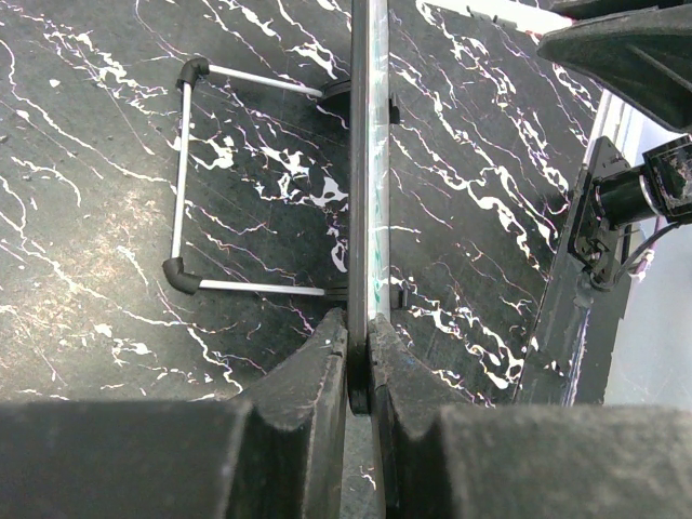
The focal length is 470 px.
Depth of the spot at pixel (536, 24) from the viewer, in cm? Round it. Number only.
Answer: 20
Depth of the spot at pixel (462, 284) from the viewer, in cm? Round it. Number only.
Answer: 41
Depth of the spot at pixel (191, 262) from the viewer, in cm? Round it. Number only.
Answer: 29
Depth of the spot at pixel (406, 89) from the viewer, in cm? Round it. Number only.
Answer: 43
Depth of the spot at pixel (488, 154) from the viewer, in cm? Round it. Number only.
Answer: 47
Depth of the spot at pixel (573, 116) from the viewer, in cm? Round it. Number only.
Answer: 58
